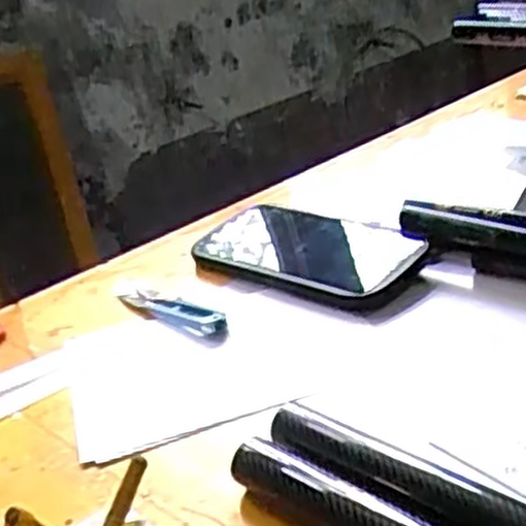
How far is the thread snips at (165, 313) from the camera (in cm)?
50.4
